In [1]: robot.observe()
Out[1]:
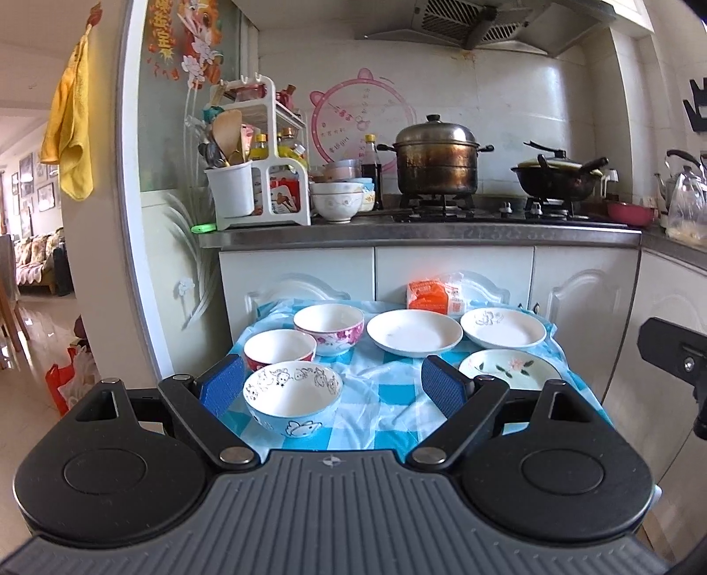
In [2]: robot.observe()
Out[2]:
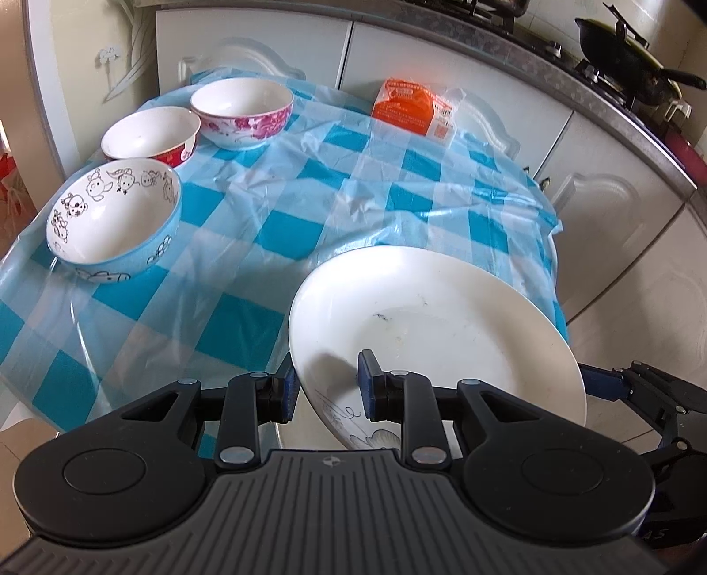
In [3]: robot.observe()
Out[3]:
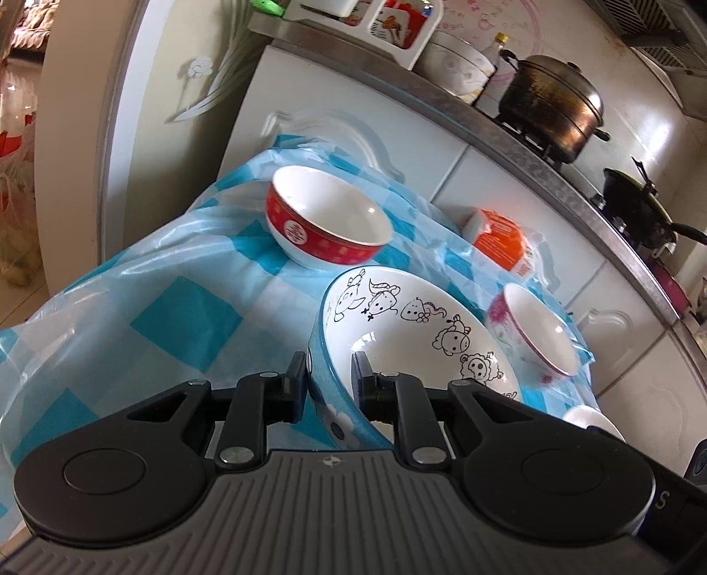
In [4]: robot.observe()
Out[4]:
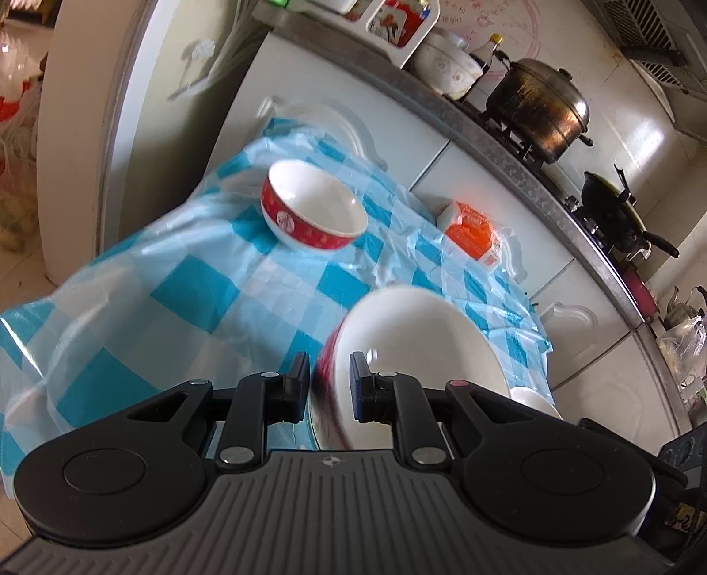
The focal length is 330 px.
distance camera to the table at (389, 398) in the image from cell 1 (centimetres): 45
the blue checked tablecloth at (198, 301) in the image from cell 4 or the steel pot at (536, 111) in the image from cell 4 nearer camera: blue checked tablecloth
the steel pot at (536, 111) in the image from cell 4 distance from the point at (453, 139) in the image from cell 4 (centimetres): 30
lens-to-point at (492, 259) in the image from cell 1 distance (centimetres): 75
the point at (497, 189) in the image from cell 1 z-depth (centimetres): 119
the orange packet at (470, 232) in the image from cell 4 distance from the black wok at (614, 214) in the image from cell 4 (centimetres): 58
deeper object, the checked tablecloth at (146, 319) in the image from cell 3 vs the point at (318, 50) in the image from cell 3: point at (318, 50) in the image from cell 3
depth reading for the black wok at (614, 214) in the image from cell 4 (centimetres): 68
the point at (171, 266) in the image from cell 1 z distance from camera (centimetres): 76
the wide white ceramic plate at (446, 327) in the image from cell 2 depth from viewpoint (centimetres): 20
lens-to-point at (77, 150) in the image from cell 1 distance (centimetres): 49
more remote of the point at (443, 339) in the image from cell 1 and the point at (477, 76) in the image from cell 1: point at (477, 76) in the image from cell 1
